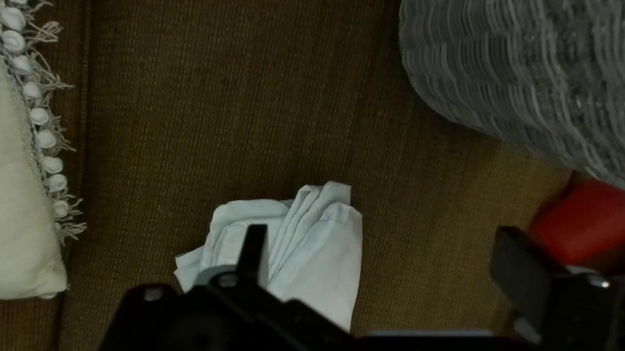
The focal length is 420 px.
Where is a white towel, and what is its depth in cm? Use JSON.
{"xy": [313, 221], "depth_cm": 36.6}
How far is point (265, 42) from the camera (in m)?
0.379
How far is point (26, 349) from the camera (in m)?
0.398
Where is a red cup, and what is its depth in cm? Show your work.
Pixel: (598, 218)
Edges: (573, 191), (601, 252)
Size in the image = √((601 - 573)² + (252 - 191)²) = 67 px
Real size ≈ 7.1 cm
Distance from the camera = focal length × real size / size in the image = 420 × 7.1 / 67 = 44.5 cm
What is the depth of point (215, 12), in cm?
36.8
